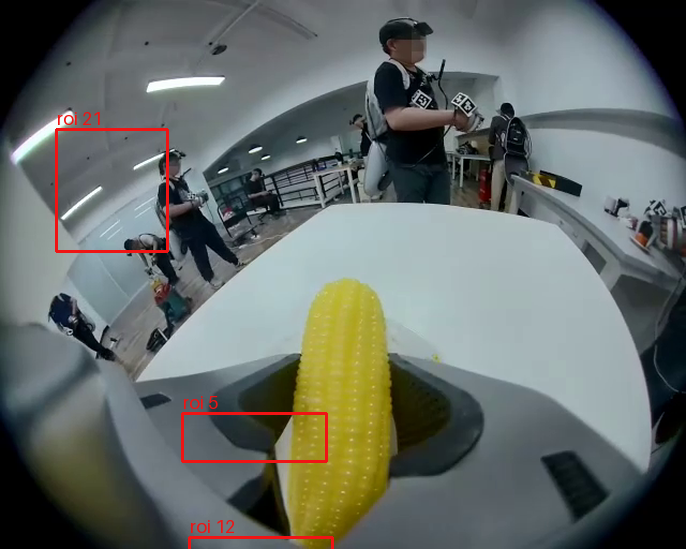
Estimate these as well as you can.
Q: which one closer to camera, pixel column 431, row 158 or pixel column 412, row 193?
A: pixel column 431, row 158
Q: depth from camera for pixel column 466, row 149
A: around 2.594 m
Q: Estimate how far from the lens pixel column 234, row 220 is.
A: around 2.333 m
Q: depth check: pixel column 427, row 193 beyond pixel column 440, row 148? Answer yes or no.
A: yes
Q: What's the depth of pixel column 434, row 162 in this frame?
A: around 0.673 m
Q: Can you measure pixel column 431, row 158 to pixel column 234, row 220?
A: around 2.832 m
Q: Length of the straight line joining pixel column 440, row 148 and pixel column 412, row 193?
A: around 0.282 m
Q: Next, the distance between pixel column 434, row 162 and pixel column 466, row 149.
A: around 3.743 m
